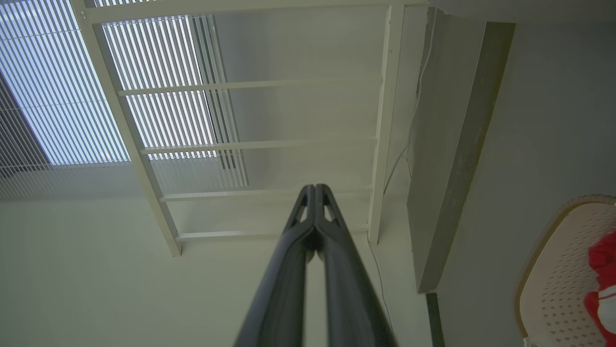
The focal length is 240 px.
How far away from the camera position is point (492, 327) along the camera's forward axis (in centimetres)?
63.1

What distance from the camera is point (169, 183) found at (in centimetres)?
111.1

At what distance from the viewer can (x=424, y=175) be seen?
0.856m

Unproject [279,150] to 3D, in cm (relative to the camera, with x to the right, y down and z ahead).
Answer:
(-12.8, -9.8, 106.0)

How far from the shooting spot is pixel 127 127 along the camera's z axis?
73.9cm

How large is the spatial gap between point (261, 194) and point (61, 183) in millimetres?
1136

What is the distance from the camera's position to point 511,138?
0.548 metres

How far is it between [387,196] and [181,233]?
907mm

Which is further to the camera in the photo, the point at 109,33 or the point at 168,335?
the point at 168,335

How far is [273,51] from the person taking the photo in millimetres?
894

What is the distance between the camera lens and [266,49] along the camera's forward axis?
0.891 m

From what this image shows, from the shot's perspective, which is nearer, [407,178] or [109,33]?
[109,33]

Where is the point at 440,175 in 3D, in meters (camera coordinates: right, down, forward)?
(0.420, 0.009, 0.742)

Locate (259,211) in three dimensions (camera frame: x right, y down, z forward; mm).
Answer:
(-218, 176, 1042)

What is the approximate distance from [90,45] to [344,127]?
2.924 feet

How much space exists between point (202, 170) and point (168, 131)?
237 mm

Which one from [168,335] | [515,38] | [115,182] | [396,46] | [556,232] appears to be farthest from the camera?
[115,182]

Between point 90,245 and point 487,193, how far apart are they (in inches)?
60.77

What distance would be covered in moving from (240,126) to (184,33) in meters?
0.391

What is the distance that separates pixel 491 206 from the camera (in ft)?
2.055

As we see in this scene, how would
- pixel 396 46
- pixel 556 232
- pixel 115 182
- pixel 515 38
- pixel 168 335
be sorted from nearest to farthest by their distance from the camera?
pixel 556 232, pixel 515 38, pixel 396 46, pixel 168 335, pixel 115 182

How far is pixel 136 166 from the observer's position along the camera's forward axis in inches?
31.45

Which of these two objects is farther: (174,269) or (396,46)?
(174,269)
